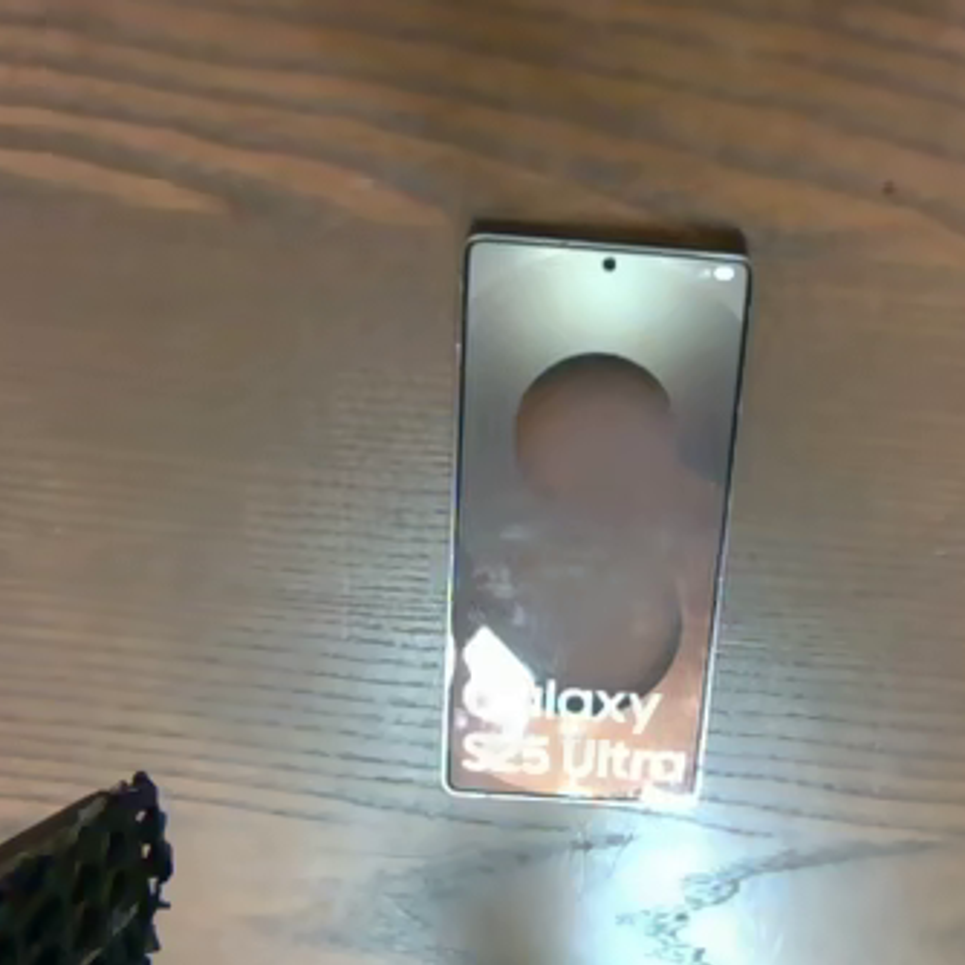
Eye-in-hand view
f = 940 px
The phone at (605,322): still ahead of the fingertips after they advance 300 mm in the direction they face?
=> No
